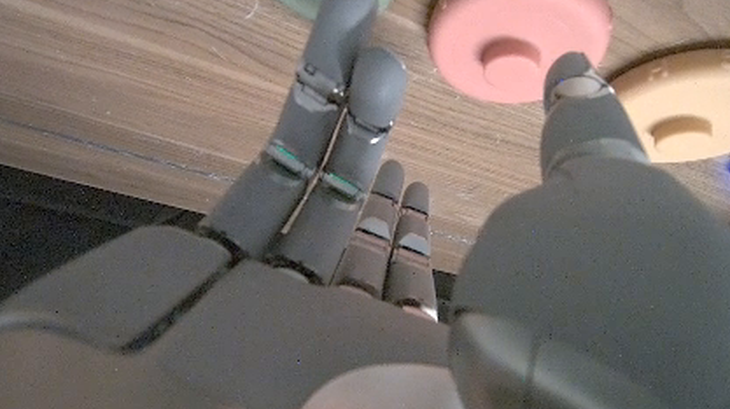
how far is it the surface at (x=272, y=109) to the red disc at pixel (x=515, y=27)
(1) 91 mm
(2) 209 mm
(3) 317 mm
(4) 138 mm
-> 2
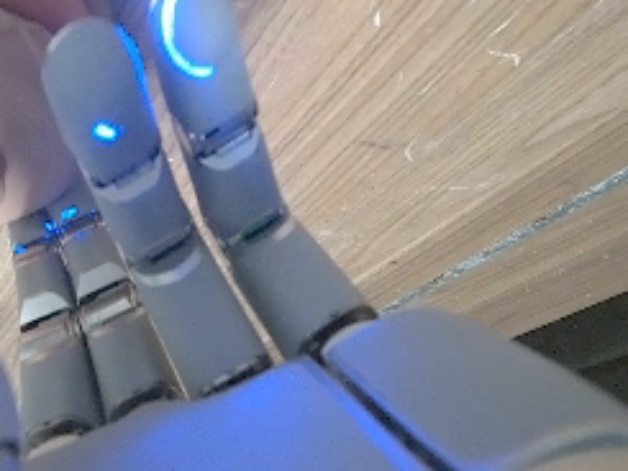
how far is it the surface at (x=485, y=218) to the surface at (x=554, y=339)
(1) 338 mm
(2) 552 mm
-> 1
